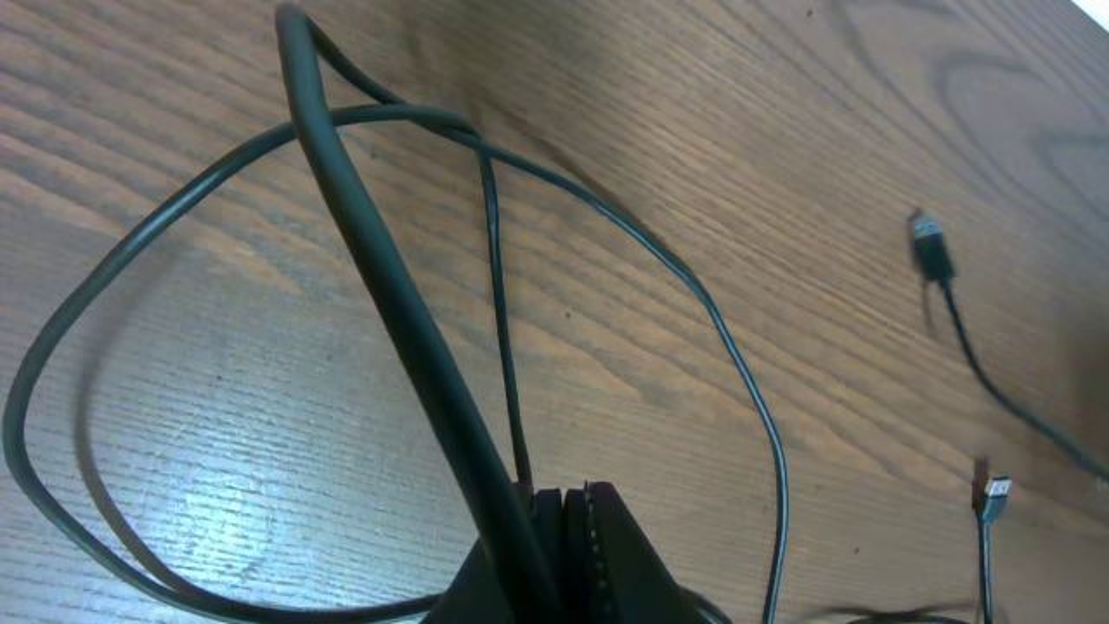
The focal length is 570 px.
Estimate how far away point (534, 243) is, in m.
0.26
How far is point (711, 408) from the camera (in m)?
0.29
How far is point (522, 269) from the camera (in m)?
0.25
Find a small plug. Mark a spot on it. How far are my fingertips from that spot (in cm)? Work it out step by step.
Where the fingertips would meet: pixel (553, 512), depth ~ 9.5 cm
Small plug: pixel (929, 248), depth ~ 34.4 cm
Ahead = object depth - fingertip depth = 34.4 - 9.5 = 24.9 cm
Right of the fingertips ~ 22.9 cm
Down from the fingertips ~ -7.4 cm
Total distance = sqrt(ahead**2 + right**2 + down**2) = sqrt(24.9**2 + 22.9**2 + (-7.4)**2) = 34.6 cm
